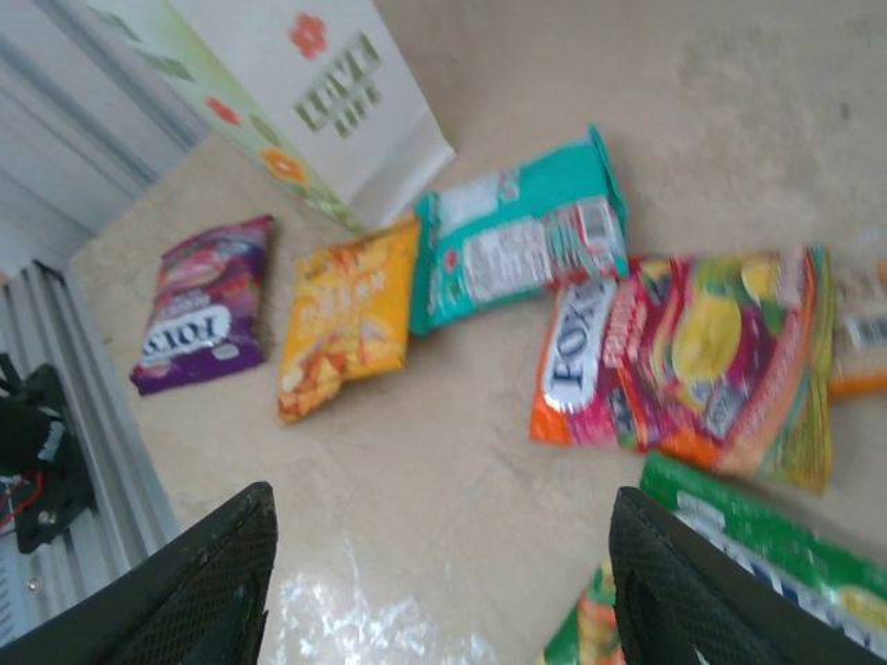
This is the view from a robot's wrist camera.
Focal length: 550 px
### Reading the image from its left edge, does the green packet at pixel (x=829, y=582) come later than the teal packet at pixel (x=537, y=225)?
Yes.

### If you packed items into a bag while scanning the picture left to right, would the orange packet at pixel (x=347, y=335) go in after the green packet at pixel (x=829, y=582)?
No.

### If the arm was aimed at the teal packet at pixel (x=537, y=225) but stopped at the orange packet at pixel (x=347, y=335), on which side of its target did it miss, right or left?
Left.

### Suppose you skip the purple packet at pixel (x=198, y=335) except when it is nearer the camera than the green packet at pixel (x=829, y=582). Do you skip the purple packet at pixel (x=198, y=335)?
Yes.

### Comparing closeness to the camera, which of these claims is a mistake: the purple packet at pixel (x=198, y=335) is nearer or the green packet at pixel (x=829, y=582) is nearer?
The purple packet is nearer.

